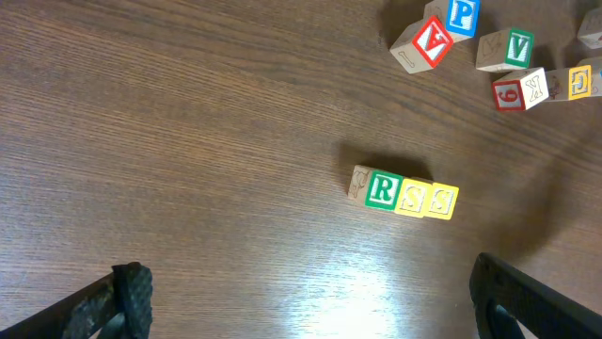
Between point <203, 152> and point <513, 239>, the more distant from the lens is point <513, 239>.
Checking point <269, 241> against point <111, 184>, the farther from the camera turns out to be point <269, 241>.
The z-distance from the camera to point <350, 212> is 278 millimeters.
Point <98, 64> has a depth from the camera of 204 millimeters.
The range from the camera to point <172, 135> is 225 millimeters.
